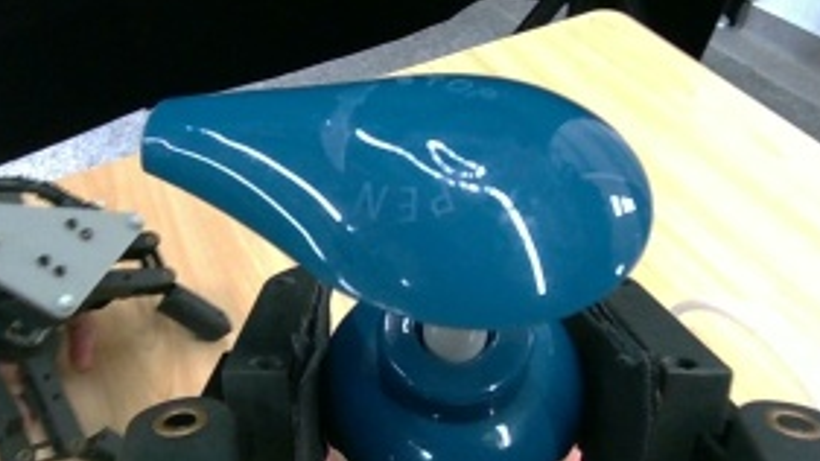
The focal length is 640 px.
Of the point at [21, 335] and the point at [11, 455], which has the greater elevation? the point at [21, 335]
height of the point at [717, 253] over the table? 0 millimetres
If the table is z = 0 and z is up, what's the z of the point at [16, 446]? 61 millimetres
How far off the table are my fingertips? 223 millimetres
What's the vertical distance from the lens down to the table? 314 millimetres
